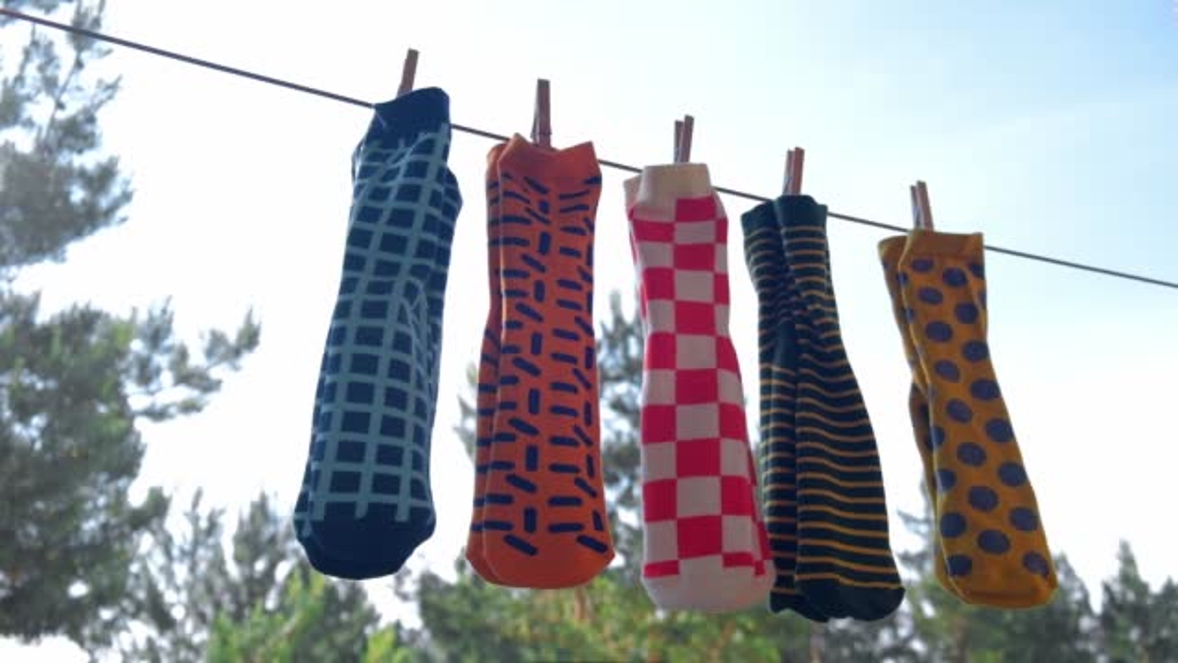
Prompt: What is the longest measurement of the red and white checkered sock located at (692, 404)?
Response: 0.4 meters.

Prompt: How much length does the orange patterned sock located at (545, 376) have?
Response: 0.3 meters.

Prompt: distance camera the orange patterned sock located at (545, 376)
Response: 1.2 meters.

